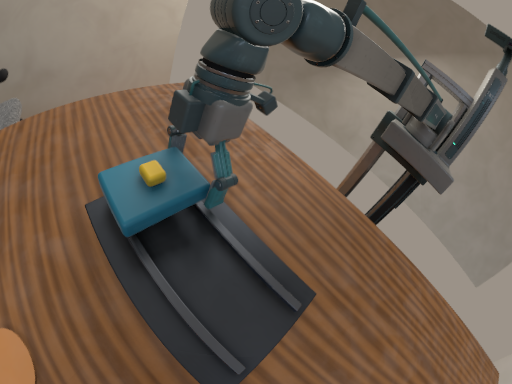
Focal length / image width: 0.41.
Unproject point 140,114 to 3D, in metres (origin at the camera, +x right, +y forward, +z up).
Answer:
(-0.247, 0.382, 0.166)

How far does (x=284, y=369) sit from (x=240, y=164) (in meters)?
0.32

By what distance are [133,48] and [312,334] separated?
2.38 meters

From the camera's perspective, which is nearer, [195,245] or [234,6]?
[234,6]

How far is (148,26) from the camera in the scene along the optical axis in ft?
4.58

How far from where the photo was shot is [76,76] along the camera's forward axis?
1.21 metres

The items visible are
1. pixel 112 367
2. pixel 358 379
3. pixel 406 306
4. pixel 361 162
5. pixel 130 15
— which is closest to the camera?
pixel 112 367

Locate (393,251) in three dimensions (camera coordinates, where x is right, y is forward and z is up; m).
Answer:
(0.283, 0.357, -0.123)

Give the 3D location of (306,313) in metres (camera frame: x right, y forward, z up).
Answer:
(0.062, 0.223, -0.149)

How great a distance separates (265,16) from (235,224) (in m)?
0.24

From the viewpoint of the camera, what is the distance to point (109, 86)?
61.66 inches

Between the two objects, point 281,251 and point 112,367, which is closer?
point 112,367

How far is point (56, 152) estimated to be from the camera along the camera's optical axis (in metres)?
0.24

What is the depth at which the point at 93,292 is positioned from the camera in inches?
6.09

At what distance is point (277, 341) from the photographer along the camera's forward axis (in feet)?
0.62

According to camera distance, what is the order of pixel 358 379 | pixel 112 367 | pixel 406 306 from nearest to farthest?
pixel 112 367 < pixel 358 379 < pixel 406 306

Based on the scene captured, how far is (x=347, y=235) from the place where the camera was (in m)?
0.34

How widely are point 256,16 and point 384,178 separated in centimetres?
291.6

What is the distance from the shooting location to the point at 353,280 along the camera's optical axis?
0.916 feet

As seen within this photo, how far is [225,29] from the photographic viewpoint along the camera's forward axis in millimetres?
158

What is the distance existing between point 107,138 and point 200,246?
26.5cm

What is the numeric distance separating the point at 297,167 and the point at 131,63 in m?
2.15

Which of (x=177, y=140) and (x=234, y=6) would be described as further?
(x=177, y=140)
